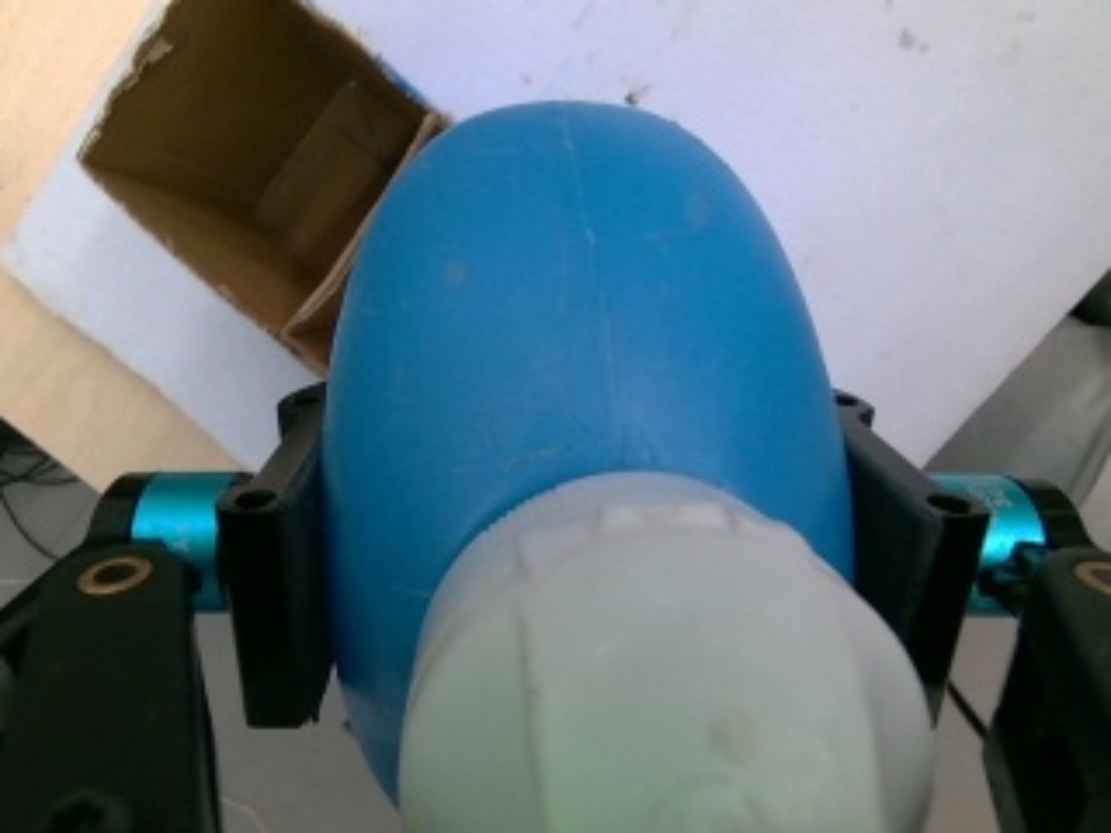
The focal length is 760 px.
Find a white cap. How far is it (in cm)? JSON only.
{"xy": [664, 685], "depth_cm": 5.2}
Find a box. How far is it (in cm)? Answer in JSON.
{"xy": [258, 133], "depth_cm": 38.1}
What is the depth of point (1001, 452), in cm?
53.1
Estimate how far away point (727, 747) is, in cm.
4.9
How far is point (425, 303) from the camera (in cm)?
8.5
